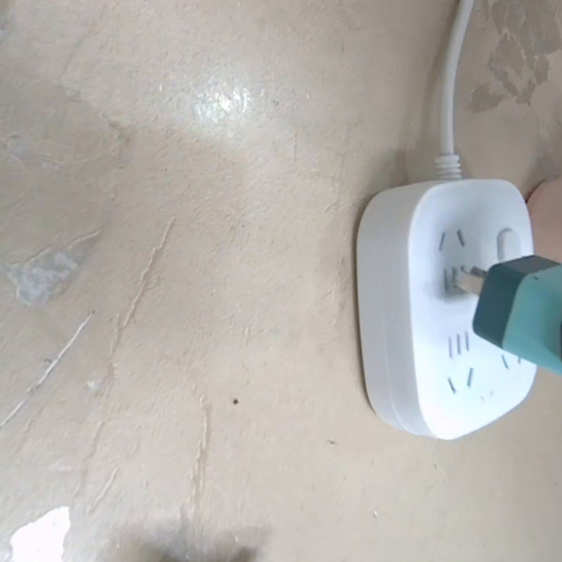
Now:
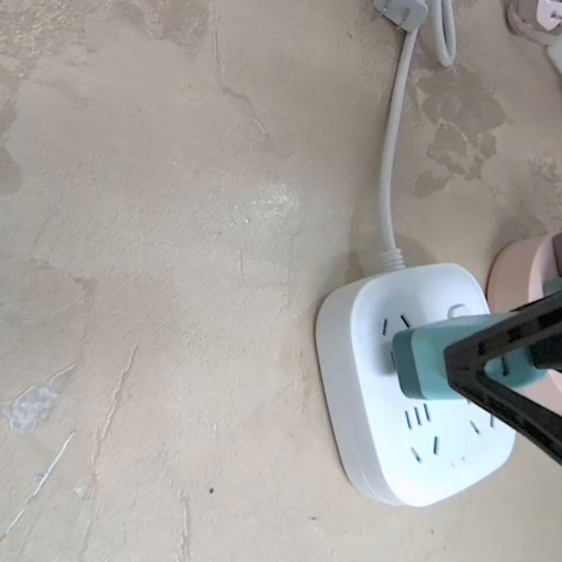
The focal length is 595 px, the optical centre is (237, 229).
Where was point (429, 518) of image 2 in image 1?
[434, 451]
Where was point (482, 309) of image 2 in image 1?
[530, 243]
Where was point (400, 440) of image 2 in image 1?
[440, 368]
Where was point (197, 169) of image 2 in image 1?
[262, 18]
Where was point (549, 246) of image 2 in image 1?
out of view
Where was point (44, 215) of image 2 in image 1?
[80, 29]
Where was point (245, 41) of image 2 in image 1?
out of view
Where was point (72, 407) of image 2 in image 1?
[93, 283]
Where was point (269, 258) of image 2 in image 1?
[325, 145]
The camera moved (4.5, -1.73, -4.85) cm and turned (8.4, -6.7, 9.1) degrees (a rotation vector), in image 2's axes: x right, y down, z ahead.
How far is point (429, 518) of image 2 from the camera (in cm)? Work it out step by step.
In image 1: (434, 451)
Lens distortion: small, but non-square pixels can throw off triangulation
Estimated depth ≈ 29.8 cm
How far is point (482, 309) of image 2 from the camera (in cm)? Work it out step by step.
In image 1: (530, 243)
Lens distortion: small
Corrected for the turn = (530, 243) rotated by (-8.4, 6.7, -9.1) degrees = (631, 279)
Parallax in x = 631 - 482 = 149 px
Pixels from centre = 631 - 237 = 394 px
Depth = (focal length × move right - pixels from centre × move ahead) / parallax = (595 × 4.5 - 394 × (-4.85)) / 149 = (2677.5 - (-1910.9)) / 149 = 4588.4 / 149 = 30.8 cm
